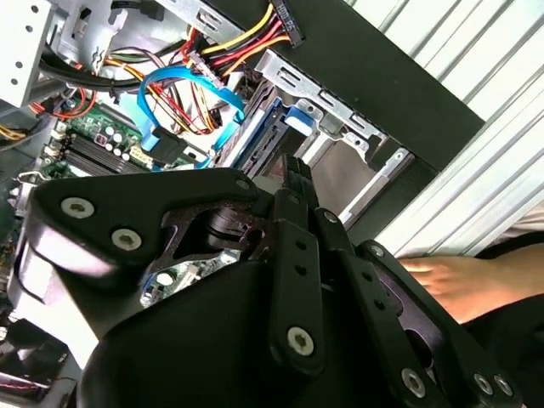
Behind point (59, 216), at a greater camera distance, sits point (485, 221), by 14 in.
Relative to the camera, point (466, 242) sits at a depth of 17 in.
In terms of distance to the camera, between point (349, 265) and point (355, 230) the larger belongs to point (355, 230).
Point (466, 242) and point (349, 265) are 16 in apart.
